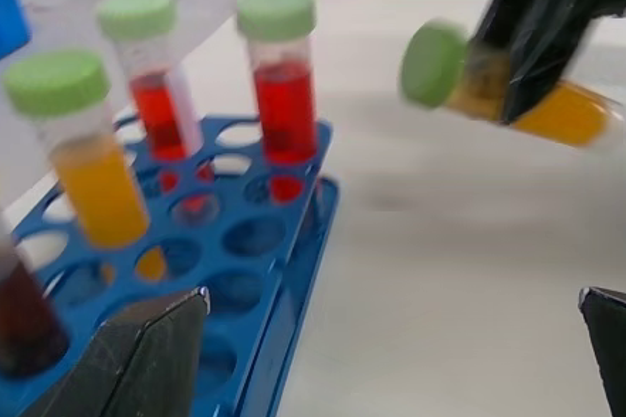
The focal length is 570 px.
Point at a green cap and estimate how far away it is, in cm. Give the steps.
Pixel: (61, 81)
Endpoints: (9, 97), (102, 68)
Size in pixels = √((102 - 9)² + (97 - 68)²) = 97 px
Actual size ≈ 3.3 cm
Distance from the camera = focal length × actual size / size in pixels = 570 × 3.3 / 97 = 19.4 cm
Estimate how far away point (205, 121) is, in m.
0.315
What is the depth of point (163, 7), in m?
0.246
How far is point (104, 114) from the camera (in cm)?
20.5
